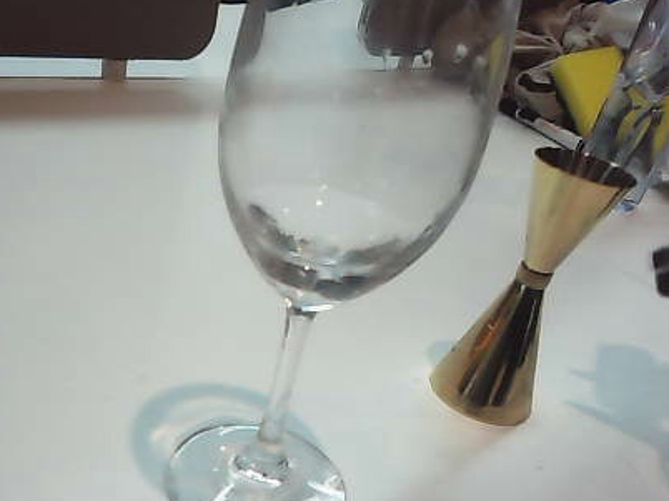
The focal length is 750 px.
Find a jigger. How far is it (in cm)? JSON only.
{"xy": [483, 376], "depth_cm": 36.7}
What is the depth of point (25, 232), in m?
0.45
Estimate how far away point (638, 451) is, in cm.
37.2
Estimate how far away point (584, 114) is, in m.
0.78
